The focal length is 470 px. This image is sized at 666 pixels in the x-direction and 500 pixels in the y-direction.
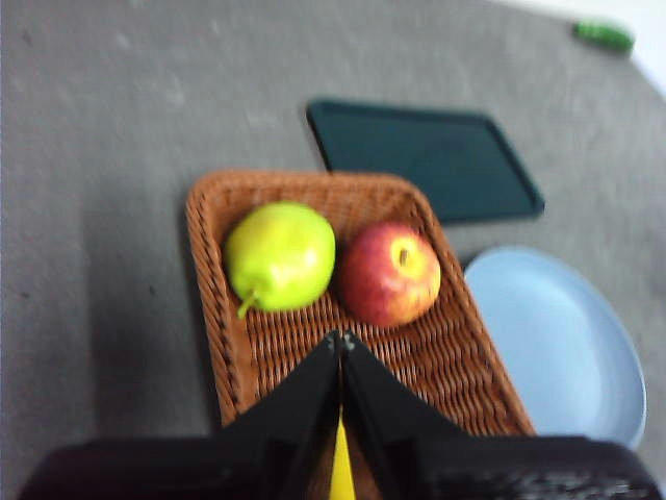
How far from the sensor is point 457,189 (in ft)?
1.693

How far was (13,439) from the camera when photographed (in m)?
0.258

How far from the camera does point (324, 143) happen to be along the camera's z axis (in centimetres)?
46.6

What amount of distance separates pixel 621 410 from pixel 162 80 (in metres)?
0.525

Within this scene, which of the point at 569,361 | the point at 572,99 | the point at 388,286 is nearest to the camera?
the point at 388,286

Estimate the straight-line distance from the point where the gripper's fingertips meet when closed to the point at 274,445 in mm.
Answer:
74

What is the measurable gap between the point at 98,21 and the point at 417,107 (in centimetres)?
34.8

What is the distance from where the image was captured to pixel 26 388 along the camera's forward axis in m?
0.274

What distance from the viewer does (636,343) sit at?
50.2cm

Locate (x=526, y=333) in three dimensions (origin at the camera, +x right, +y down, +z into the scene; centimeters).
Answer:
(17.5, 7.9, 44.8)

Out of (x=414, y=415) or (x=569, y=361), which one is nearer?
(x=414, y=415)

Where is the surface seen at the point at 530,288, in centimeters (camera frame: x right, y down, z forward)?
(19.3, 3.8, 48.3)

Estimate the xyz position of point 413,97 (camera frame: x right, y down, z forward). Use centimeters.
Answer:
(8.9, -18.9, 58.3)

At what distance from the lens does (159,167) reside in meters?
0.388

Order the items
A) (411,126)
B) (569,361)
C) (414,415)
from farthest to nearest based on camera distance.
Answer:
(411,126) > (569,361) > (414,415)

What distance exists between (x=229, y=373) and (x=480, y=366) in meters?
0.179

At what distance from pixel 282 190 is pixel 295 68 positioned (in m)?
0.237

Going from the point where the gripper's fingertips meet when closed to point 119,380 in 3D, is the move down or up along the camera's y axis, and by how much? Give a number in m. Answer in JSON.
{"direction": "down", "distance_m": 0.054}

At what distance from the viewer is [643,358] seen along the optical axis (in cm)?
49.4

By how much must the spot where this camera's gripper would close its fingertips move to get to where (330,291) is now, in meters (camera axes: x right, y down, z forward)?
(-0.008, 0.005, 0.236)

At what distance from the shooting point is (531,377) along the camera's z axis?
422 mm

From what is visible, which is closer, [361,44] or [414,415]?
[414,415]

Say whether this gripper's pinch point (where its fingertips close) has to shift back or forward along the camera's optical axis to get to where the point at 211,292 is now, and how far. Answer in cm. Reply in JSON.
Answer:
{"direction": "forward", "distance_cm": 14.6}

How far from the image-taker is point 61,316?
0.301 m

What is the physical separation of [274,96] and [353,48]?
0.163 meters

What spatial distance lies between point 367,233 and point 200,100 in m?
0.227

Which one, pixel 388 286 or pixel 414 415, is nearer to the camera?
pixel 414 415
